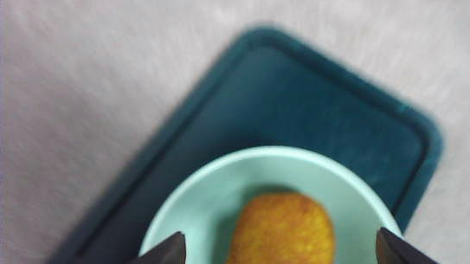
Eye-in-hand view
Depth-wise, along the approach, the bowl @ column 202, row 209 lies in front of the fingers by 85 mm.
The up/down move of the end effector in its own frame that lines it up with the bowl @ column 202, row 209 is 37 mm down.
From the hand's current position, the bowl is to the left.
